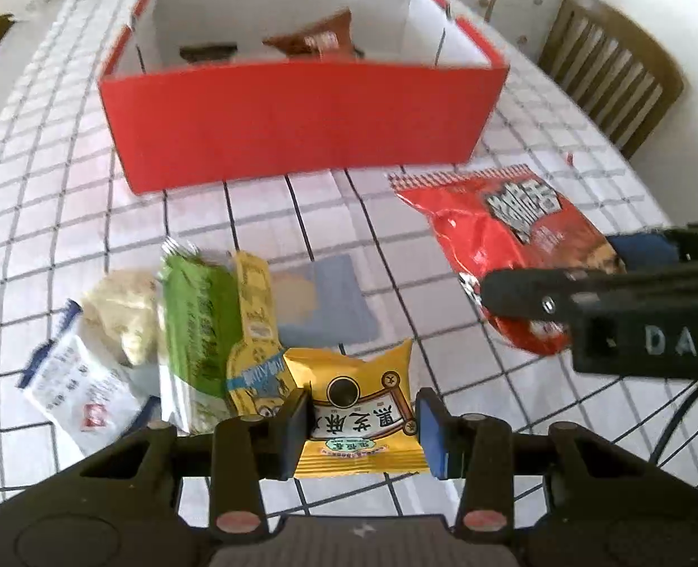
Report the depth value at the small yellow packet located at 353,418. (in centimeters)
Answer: 13.5 centimeters
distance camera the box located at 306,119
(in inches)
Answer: 10.3 inches
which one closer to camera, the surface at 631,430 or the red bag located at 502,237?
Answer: the red bag located at 502,237
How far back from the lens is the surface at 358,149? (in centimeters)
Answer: 30.2 centimeters
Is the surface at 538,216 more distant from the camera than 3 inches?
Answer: yes
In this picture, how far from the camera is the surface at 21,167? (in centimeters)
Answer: 29.2 centimeters
